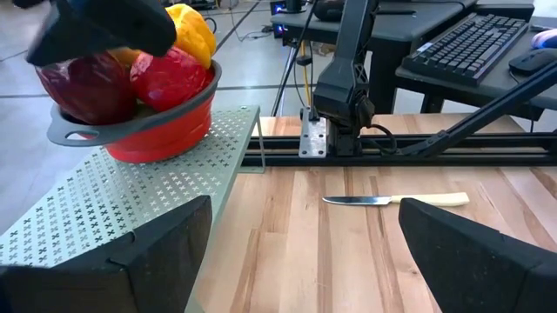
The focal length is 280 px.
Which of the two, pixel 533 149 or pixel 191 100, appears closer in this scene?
pixel 191 100

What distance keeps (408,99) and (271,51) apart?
3172mm

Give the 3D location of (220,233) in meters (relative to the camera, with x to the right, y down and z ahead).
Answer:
(-0.091, 0.113, 0.426)

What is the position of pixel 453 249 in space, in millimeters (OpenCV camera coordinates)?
(48, 25, 78)

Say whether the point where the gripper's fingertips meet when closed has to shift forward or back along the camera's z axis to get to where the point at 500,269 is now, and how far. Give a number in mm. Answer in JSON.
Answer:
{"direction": "back", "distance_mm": 46}

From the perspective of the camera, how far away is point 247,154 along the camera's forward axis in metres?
0.54

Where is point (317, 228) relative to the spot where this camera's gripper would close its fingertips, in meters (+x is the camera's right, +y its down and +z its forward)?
(0.043, 0.083, 0.307)

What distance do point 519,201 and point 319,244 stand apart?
0.31 m

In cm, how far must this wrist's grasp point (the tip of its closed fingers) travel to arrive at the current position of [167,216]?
5.1

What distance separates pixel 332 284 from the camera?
34.9 centimetres

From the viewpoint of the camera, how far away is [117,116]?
0.897 ft

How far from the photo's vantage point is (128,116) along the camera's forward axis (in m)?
0.28

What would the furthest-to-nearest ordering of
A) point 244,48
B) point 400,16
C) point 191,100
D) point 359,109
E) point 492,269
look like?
point 244,48 > point 400,16 > point 359,109 > point 191,100 > point 492,269

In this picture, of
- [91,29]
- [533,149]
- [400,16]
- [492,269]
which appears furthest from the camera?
[400,16]

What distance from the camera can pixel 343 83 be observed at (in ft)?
1.41

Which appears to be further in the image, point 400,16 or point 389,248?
point 400,16

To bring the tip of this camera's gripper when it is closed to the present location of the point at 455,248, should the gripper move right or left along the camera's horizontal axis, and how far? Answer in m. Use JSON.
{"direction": "right", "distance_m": 0.038}

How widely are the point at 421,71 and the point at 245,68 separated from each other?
2.87 metres

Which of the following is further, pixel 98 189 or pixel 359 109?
pixel 359 109

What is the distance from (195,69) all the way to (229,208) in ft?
0.78

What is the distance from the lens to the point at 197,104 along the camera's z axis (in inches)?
12.23

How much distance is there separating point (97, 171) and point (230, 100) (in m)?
2.43

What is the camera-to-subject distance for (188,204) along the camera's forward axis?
3.78 inches

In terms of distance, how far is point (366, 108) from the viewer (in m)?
0.46

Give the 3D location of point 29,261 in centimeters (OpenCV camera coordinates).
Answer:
(-22.8, 9.3, 25.3)

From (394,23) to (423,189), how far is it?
46.7 cm

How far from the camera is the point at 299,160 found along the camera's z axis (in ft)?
1.71
